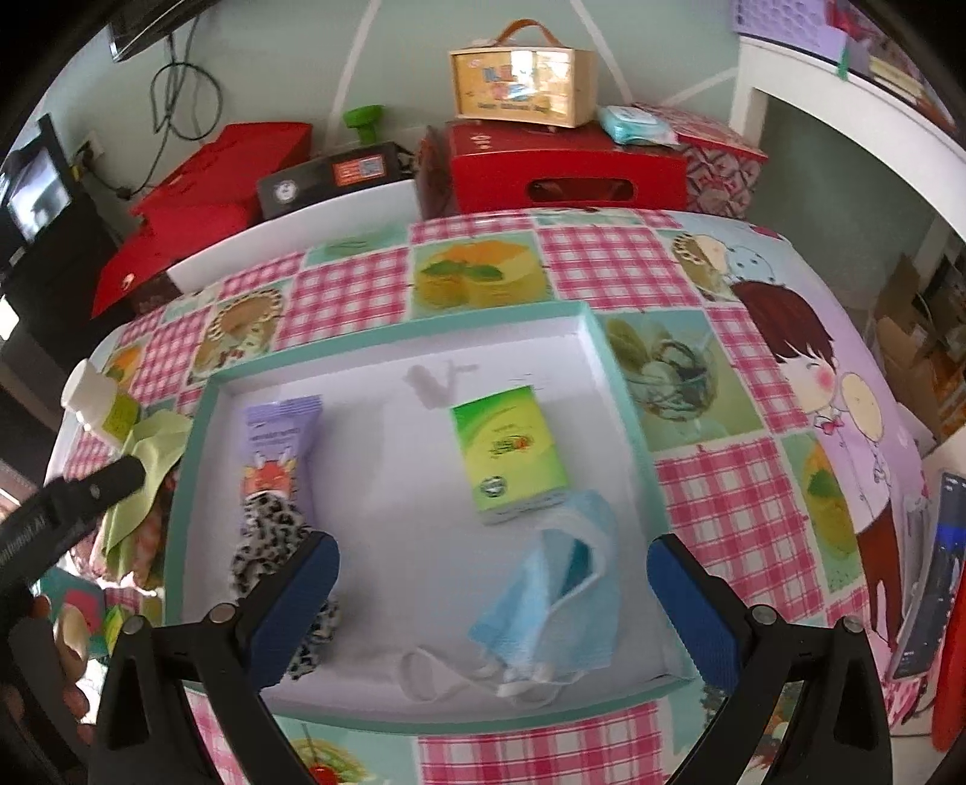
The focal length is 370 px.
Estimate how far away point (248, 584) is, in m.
0.126
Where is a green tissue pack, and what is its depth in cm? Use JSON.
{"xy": [511, 453], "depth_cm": 18.4}
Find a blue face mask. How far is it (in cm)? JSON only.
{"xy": [561, 610], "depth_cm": 12.4}
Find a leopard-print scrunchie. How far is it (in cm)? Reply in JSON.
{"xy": [265, 532], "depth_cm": 13.6}
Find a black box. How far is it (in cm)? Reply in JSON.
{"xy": [329, 179], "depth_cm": 34.2}
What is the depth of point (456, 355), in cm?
25.1
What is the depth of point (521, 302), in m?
0.277
